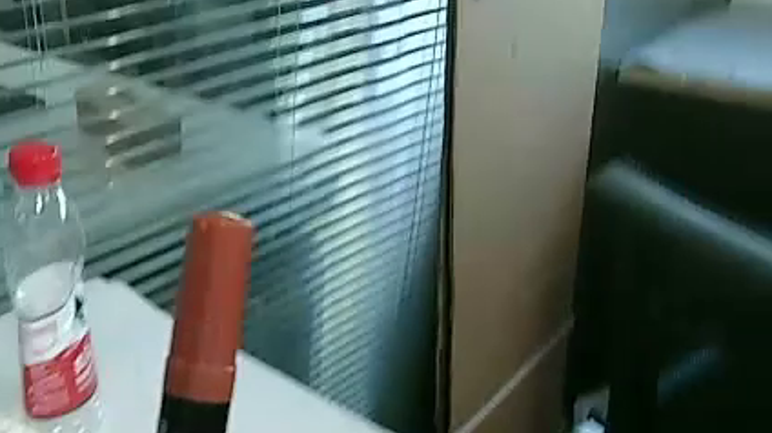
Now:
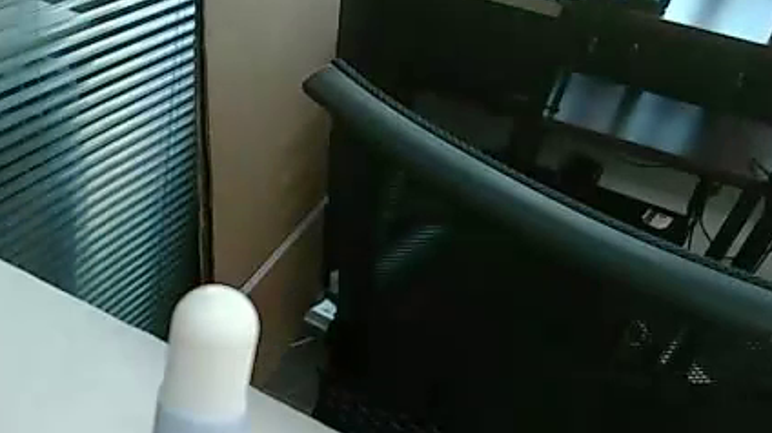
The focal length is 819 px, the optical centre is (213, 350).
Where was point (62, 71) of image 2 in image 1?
[307, 191]
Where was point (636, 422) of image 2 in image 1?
out of view
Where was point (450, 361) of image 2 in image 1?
out of view
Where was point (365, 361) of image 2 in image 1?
out of view
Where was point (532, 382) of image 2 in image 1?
out of view
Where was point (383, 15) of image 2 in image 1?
[638, 128]
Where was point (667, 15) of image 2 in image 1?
out of view
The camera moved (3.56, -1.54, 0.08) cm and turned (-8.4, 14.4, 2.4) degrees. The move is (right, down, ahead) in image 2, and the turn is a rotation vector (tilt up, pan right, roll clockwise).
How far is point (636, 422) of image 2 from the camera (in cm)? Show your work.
In image 1: out of view, so can't triangulate
Estimated depth ~ 60.5 cm
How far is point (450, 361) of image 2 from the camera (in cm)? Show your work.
In image 1: out of view, so can't triangulate
Estimated depth ~ 67.1 cm
